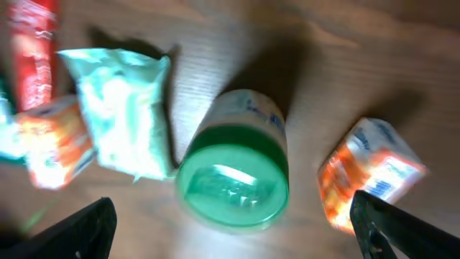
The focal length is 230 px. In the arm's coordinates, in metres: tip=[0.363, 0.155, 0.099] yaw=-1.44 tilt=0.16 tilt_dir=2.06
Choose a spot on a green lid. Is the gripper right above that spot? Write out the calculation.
Green lid: at (232, 180)
Where the gripper would land: (238, 158)
Error right in the image ≈ -0.003 m
Error up in the image ≈ -0.015 m
Image right, in the arm's axes = (cos(yaw), sin(yaw)) = (cos(-1.44), sin(-1.44)) = (0.130, -0.991)
Image up, in the arm's axes = (-sin(yaw), cos(yaw)) = (0.991, 0.130)
Move = error right × image right + error up × image up = -0.003 × (0.130, -0.991) + (-0.015) × (0.991, 0.130) = (-0.015, 0.001) m
Target = tip + move = (0.363, 0.155) + (-0.015, 0.001) = (0.348, 0.156) m
Distance to move = √((-0.015)² + 0.001²) = 0.015 m
Lined up (within 0.02 m)? 0.015 < 0.02, so yes
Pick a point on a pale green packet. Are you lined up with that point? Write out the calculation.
Pale green packet: at (118, 75)
Where the gripper would land: (238, 158)
Error right in the image ≈ -0.101 m
Error up in the image ≈ 0.026 m
Image right, in the arm's axes = (cos(yaw), sin(yaw)) = (cos(-1.44), sin(-1.44)) = (0.130, -0.991)
Image up, in the arm's axes = (-sin(yaw), cos(yaw)) = (0.991, 0.130)
Move = error right × image right + error up × image up = -0.101 × (0.130, -0.991) + 0.026 × (0.991, 0.130) = (0.013, 0.103) m
Target = tip + move = (0.363, 0.155) + (0.013, 0.103) = (0.376, 0.258) m
Distance to move = √(0.013² + 0.103²) = 0.104 m
Lined up (within 0.02 m)? 0.104 ≥ 0.02, so no
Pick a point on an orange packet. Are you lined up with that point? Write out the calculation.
Orange packet: at (56, 140)
Where the gripper would land: (238, 158)
Error right in the image ≈ -0.155 m
Error up in the image ≈ -0.023 m, ignoring height (the point only appears above the landing spot because of the viewpoint)
Image right, in the arm's axes = (cos(yaw), sin(yaw)) = (cos(-1.44), sin(-1.44)) = (0.130, -0.991)
Image up, in the arm's axes = (-sin(yaw), cos(yaw)) = (0.991, 0.130)
Move = error right × image right + error up × image up = -0.155 × (0.130, -0.991) + (-0.023) × (0.991, 0.130) = (-0.043, 0.151) m
Target = tip + move = (0.363, 0.155) + (-0.043, 0.151) = (0.320, 0.306) m
Distance to move = √((-0.043)² + 0.151²) = 0.157 m
Lined up (within 0.02 m)? 0.157 ≥ 0.02, so no
